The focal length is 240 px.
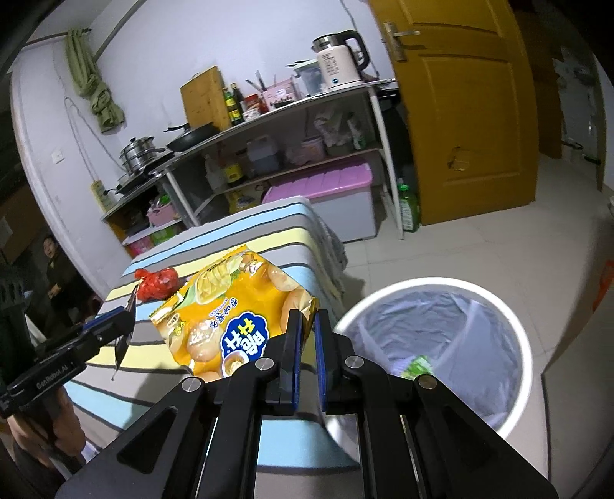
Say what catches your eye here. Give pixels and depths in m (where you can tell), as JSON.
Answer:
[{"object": "chip bag", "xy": [230, 314], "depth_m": 0.151}, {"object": "white trash bin", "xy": [514, 318]}, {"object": "sachet", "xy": [122, 345], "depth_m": 0.149}]

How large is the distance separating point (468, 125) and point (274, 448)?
1.210 m

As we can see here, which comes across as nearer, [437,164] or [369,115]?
[437,164]

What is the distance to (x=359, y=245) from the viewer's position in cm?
114.4

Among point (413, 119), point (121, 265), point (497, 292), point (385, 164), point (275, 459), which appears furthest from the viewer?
point (121, 265)

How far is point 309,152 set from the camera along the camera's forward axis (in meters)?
1.136

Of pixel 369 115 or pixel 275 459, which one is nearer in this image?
pixel 275 459

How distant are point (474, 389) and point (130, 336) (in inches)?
15.97

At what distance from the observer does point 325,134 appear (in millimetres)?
1034

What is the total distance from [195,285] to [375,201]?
4.521ft

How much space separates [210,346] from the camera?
142mm

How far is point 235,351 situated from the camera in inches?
5.35

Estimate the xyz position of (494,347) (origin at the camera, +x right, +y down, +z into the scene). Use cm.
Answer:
(23.5, 11.2, 20.8)

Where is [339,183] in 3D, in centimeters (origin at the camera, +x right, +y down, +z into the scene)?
(14.9, -33.1, 100.8)

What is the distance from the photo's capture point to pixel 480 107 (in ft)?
2.188

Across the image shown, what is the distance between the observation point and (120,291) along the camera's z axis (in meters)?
0.479

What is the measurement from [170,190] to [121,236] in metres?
0.699

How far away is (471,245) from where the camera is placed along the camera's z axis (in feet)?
2.882
